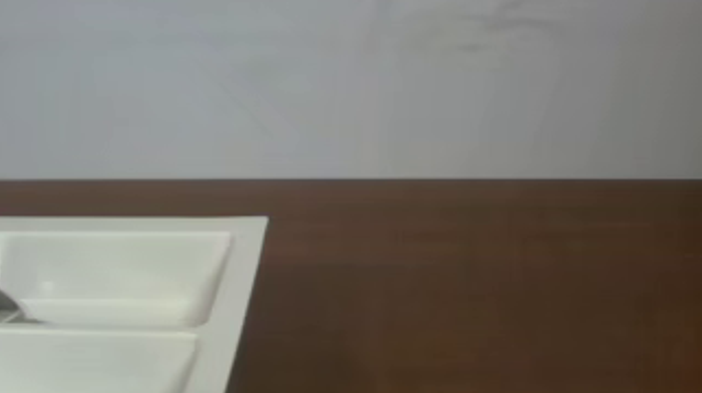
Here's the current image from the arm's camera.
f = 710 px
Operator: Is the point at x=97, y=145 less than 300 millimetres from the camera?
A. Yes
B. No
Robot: B. No
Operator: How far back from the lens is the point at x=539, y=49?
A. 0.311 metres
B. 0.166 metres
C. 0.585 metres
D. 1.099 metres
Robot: C. 0.585 metres
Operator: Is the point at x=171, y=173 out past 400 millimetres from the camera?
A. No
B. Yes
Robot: B. Yes
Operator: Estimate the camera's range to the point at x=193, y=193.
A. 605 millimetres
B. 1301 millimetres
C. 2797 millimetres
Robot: A. 605 millimetres
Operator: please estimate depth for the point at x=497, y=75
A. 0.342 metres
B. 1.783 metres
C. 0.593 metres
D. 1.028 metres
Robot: C. 0.593 metres
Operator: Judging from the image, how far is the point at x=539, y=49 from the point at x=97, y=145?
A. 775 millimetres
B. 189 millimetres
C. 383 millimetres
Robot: C. 383 millimetres
